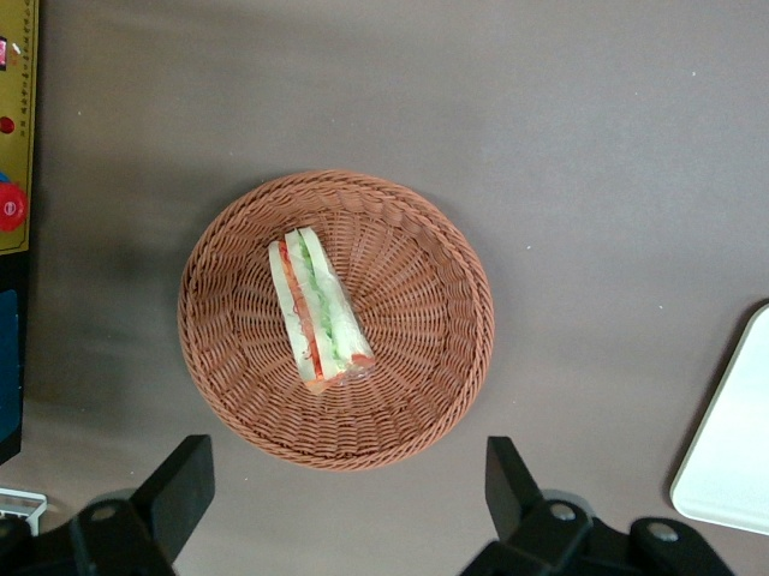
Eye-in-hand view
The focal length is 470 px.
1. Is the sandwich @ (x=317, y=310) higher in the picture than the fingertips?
Yes.
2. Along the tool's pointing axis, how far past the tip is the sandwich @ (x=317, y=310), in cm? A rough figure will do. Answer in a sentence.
Measured along the approach axis, the fingertips are short of the sandwich @ (x=317, y=310) by 23 cm.
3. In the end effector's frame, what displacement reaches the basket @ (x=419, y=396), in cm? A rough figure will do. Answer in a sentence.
Using the gripper's own axes, the move from the fingertips to the basket @ (x=419, y=396) is 5 cm right, 10 cm down and 30 cm forward.
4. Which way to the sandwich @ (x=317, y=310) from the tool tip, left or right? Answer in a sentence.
Relative to the end effector, the sandwich @ (x=317, y=310) falls on the left.
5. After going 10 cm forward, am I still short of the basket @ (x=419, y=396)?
Yes.
